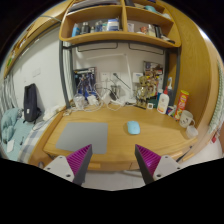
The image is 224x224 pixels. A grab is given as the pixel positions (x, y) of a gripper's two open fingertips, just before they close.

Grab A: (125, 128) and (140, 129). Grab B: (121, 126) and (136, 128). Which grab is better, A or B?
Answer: A

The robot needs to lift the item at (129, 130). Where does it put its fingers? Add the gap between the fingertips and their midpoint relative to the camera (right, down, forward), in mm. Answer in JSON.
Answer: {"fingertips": [[125, 129], [140, 128]], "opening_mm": 83, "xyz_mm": [113, 93, 453]}

